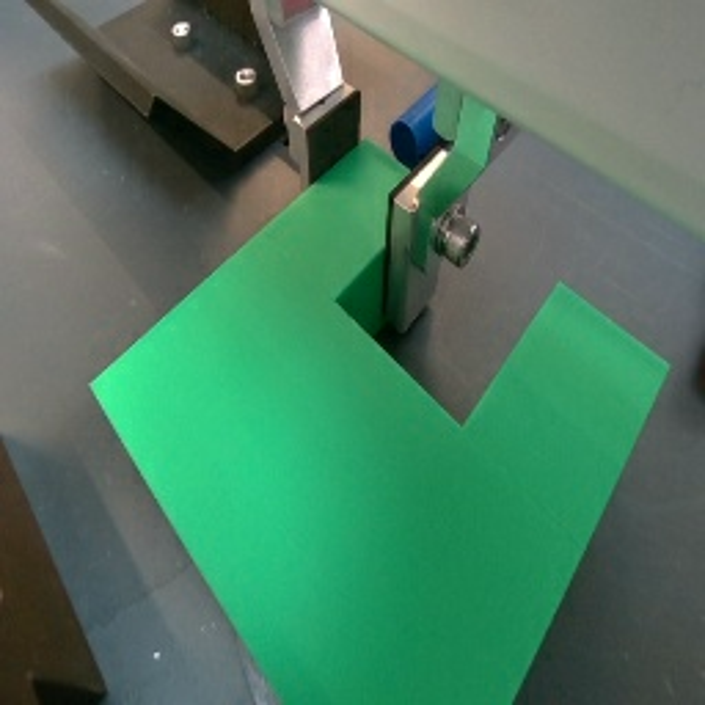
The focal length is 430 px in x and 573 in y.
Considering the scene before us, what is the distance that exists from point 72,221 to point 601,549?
204 millimetres

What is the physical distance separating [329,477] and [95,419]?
8.5 cm

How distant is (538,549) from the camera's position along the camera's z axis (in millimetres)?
83

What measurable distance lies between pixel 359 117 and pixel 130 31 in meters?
0.161

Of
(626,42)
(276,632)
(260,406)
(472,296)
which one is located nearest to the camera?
(626,42)

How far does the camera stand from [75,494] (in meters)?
0.123

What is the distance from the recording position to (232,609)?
0.269ft

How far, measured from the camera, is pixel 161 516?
0.392 ft

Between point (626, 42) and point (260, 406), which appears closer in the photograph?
point (626, 42)

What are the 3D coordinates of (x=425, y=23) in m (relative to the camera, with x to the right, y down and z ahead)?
(0.013, -0.041, 0.070)

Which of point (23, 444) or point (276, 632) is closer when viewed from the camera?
point (276, 632)

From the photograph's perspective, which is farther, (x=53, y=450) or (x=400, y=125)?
(x=400, y=125)

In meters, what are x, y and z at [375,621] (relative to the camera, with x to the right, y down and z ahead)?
(0.006, 0.038, 0.080)

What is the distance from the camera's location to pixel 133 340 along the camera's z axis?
0.146 m

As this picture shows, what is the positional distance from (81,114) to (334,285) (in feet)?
0.554

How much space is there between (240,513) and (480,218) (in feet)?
0.413

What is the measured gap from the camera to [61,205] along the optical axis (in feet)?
0.579

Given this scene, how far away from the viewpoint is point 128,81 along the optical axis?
14.8cm

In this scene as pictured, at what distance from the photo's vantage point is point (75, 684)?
0.296 ft

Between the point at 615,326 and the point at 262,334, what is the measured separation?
0.088m

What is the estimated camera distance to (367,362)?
105mm

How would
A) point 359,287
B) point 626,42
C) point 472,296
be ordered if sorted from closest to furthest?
point 626,42, point 359,287, point 472,296

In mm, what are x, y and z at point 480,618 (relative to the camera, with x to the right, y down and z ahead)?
(25, 37, 79)
